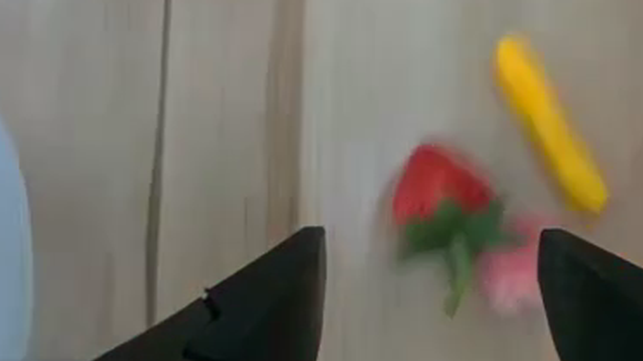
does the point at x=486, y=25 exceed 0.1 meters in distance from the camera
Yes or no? yes
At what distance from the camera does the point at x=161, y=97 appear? 0.183 meters
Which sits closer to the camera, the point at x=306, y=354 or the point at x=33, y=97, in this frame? the point at x=306, y=354
